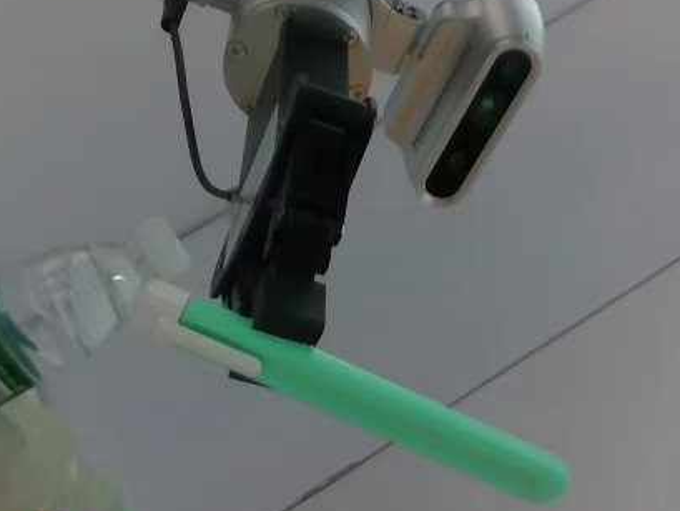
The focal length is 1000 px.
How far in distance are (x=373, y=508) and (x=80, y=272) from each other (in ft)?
1.049

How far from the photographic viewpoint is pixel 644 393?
71.5 cm

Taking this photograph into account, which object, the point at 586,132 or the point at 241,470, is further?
the point at 586,132

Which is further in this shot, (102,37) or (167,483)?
(102,37)

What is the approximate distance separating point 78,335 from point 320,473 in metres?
0.314

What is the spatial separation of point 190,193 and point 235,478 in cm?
36.1

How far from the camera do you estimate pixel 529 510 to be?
2.227 feet

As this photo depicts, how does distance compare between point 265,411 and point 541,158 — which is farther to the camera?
point 541,158

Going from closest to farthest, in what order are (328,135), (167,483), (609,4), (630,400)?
(328,135)
(630,400)
(167,483)
(609,4)

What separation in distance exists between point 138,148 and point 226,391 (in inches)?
11.02

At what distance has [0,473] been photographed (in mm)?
508

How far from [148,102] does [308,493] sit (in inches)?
16.95

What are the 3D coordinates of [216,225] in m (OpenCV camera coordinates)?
(-0.130, -0.032, 1.066)

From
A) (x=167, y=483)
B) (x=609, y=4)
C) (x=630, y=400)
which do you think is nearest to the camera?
(x=630, y=400)

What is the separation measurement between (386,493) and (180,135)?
1.483 ft

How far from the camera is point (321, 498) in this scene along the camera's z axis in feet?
2.457

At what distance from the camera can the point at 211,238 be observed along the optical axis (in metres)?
1.051

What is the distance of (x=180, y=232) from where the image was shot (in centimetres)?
106.9

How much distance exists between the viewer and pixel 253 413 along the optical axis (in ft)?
2.751

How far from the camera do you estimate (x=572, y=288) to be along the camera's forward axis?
2.670ft

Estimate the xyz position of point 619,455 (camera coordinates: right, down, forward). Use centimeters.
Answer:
(19.2, 13.7, 68.5)

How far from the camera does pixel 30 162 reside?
3.187 feet

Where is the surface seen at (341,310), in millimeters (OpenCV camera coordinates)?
(1, 49, 893)
